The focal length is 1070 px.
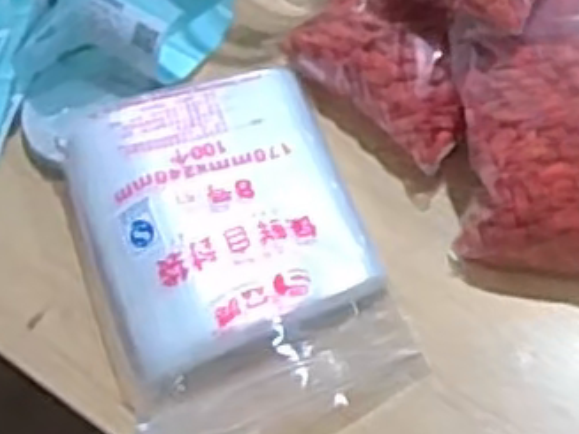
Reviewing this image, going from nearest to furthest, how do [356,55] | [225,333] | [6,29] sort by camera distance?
[225,333] → [356,55] → [6,29]

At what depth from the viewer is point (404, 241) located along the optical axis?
26.83 inches

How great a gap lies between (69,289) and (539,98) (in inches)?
12.62

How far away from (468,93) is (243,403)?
0.23m

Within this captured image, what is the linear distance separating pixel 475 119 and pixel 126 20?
0.771 feet

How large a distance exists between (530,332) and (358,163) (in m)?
0.16

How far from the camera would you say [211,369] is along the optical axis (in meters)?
0.63

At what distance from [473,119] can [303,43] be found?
13.6cm

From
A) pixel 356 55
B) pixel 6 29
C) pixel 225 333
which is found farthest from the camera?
pixel 6 29

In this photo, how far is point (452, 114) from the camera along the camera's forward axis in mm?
670

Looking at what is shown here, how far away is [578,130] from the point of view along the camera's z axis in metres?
0.61

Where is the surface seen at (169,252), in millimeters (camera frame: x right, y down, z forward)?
(-71, 21, 650)

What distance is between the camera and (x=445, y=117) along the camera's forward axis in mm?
672

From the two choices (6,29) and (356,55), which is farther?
(6,29)

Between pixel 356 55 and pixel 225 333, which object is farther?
pixel 356 55

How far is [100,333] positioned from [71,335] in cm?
1.8

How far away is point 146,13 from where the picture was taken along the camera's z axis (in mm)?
700

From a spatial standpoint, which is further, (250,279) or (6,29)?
(6,29)

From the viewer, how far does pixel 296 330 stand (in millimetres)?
629

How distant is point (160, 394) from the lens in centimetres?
62.8

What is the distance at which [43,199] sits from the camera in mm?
737

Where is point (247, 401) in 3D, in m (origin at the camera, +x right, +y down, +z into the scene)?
(-0.024, 0.106, 0.635)

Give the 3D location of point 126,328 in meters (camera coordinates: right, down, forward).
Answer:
(-0.096, 0.066, 0.656)
